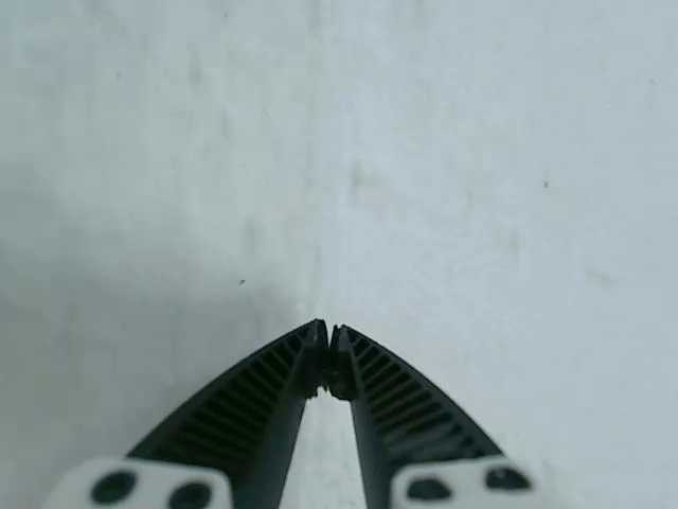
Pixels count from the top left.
**Question:** Camera-to-pixel column 640, row 288 range (cm)? Number only.
**Answer:** 19.7

**Question:** camera distance: pixel column 181, row 432 less than pixel column 214, row 362?
**Answer:** yes

**Question:** Say the depth of pixel column 541, row 48. (Unit: cm) Number only.
**Answer:** 18.2

**Question:** Distance of pixel column 640, row 288 relative to pixel column 119, row 253 (cm)? Number only.
**Answer:** 19.4

**Question:** Looking at this photo, what's the depth of pixel column 119, row 253 (cm)? Number only.
**Answer:** 12.6

**Question:** What depth would a depth sensor at the camera report for pixel column 328, row 420 (cm)? Number only.
**Answer:** 14.6

